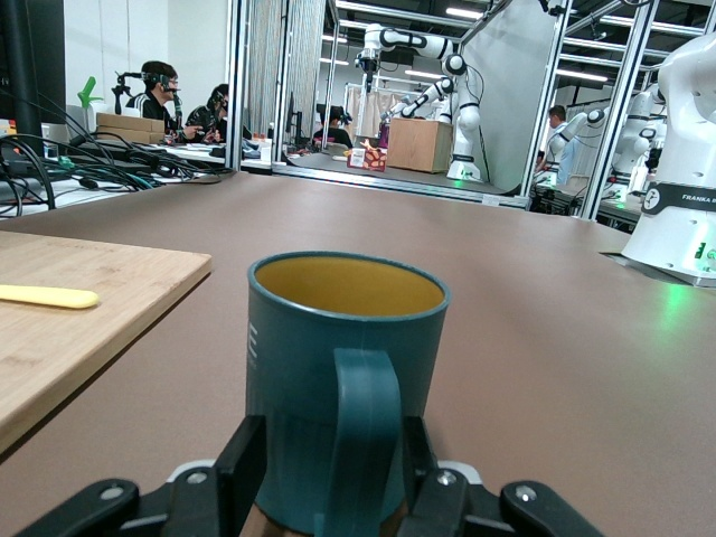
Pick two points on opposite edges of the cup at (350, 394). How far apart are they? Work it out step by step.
Actual size: about 7.0 cm
Opposite edges: (246, 392), (426, 396)
Size in pixels = sqrt((426 - 246)^2 + (396 - 392)^2) = 180 px
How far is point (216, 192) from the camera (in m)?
0.937
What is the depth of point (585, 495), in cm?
20.7
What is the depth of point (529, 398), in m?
0.289
